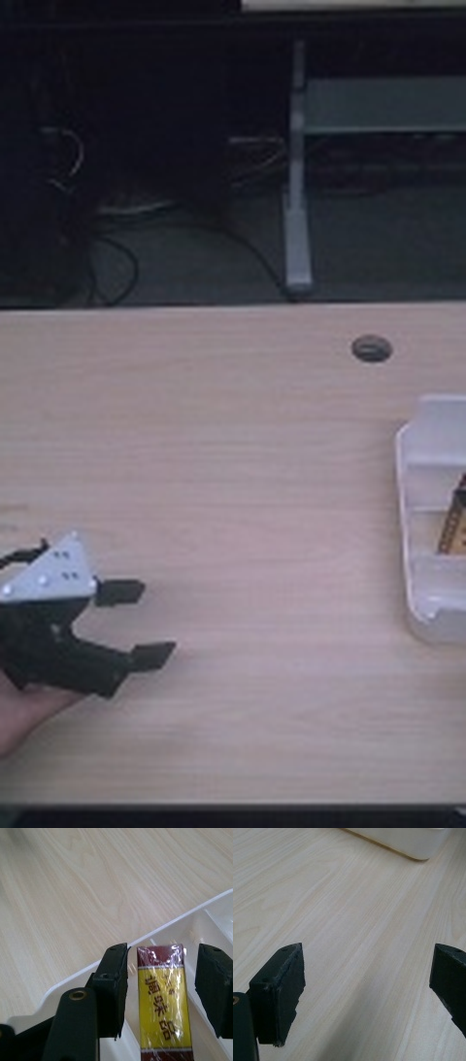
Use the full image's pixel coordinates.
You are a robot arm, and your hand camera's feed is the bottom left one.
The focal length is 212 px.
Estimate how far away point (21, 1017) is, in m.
0.22
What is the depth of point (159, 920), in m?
0.25
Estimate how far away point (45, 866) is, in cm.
29.7
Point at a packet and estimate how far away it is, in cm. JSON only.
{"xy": [164, 998], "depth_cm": 8.0}
